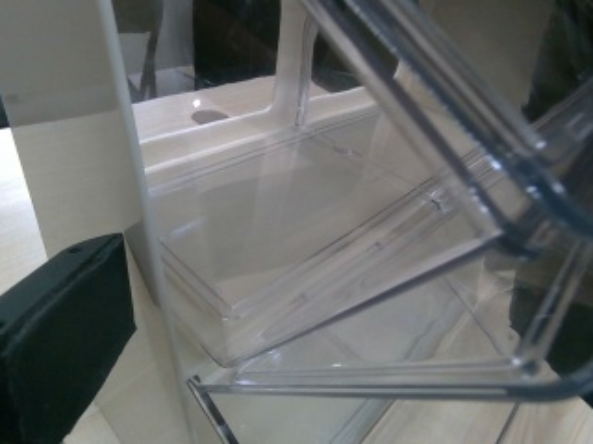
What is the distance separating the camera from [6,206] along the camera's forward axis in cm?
31.8

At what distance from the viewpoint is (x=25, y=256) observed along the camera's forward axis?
281 millimetres

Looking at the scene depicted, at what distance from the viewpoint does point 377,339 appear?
27.6 cm

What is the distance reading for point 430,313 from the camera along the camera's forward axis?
30.6cm

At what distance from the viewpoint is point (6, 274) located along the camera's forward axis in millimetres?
265
